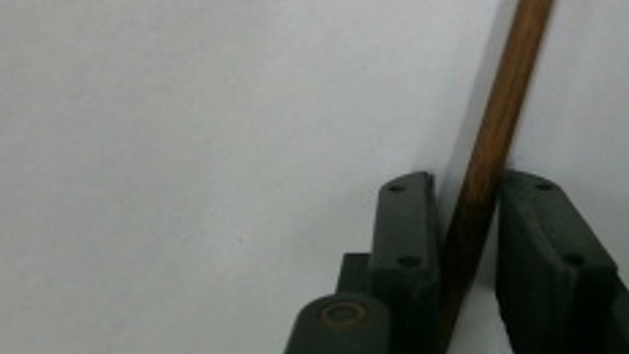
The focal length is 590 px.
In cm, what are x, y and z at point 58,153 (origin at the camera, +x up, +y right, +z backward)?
(0.4, -4.6, -11.7)

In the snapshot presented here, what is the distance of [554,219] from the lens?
0.08 meters

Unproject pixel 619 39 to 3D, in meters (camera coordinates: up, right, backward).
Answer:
(0.024, 0.053, -0.097)

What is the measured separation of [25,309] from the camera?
12.3 cm

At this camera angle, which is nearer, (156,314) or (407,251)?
(407,251)

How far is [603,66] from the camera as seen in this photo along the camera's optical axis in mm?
98

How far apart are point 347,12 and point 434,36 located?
0.02 meters

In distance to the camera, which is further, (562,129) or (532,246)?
(562,129)

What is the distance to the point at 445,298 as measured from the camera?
0.355ft

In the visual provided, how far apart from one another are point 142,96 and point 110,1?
1.7cm

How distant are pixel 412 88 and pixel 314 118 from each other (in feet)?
0.06

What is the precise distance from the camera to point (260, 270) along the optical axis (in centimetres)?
11.4

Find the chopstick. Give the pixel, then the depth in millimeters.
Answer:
[521,58], 99 millimeters

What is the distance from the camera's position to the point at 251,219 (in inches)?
4.43

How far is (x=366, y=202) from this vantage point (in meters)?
0.11

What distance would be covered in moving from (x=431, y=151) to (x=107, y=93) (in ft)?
0.19

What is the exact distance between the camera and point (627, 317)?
0.199 ft
